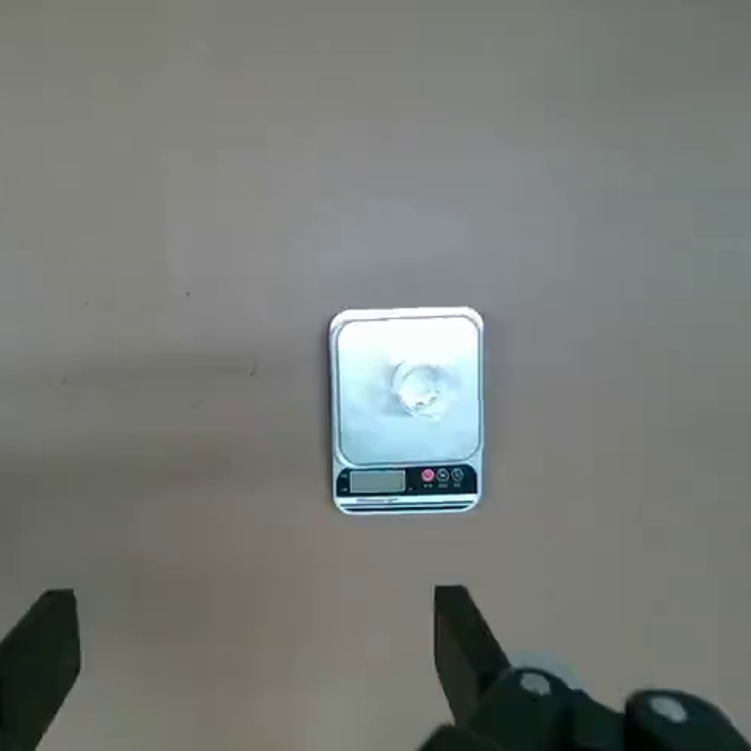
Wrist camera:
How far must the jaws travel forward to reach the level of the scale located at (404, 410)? 0.422 m.
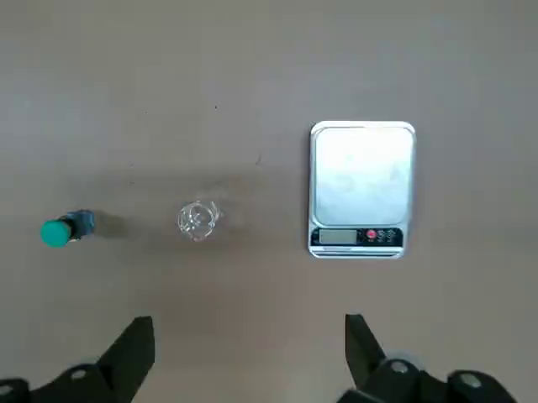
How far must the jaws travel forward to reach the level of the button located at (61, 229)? 0.274 m.
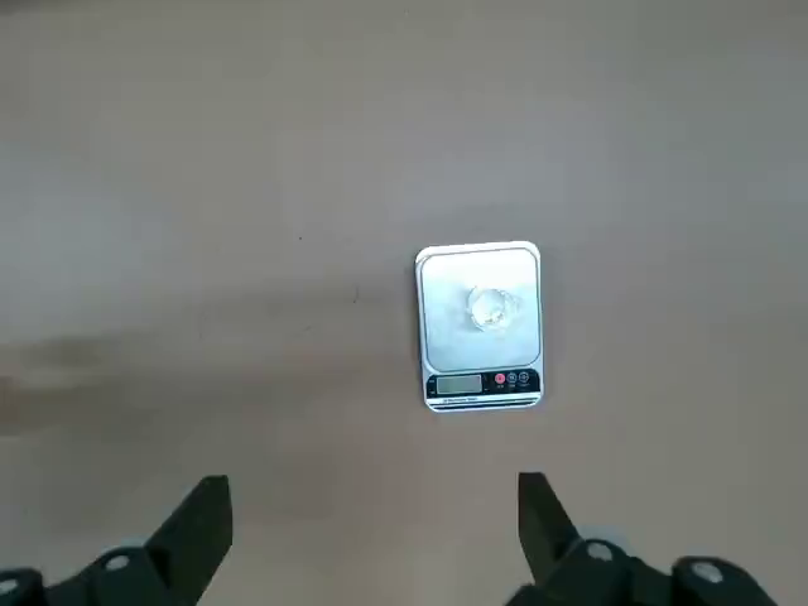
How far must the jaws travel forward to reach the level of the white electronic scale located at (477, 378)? 0.428 m.
